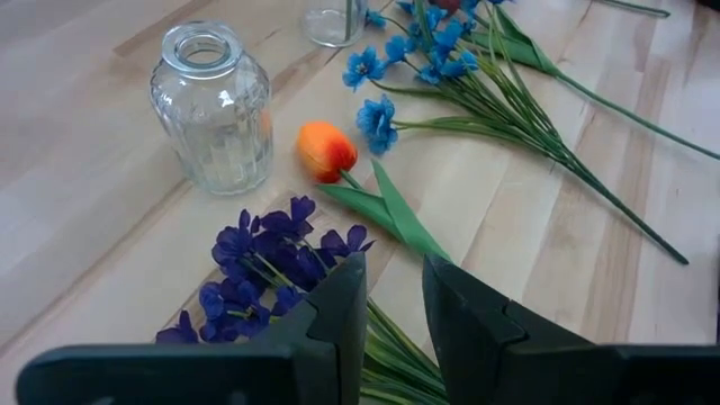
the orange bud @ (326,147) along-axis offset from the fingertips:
14.1 cm.
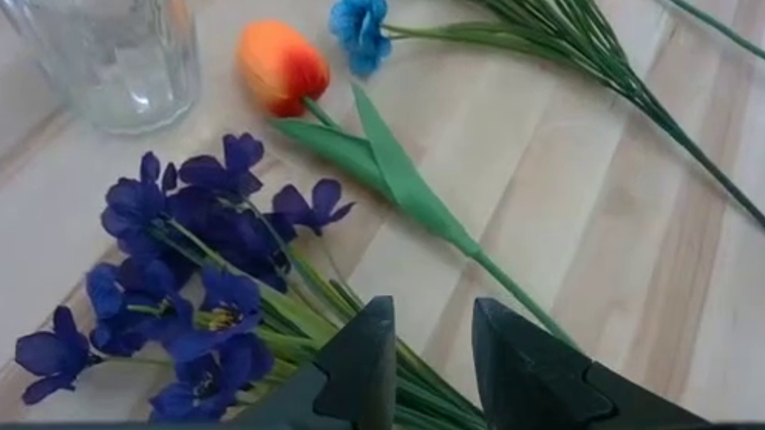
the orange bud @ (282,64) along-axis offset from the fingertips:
12.9 cm.
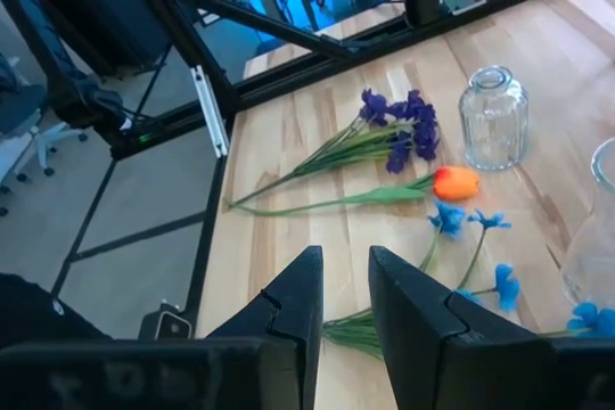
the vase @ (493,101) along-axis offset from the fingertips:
24.6 cm.
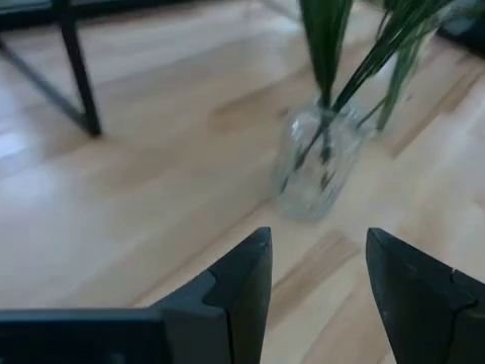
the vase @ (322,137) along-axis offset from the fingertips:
12.7 cm.
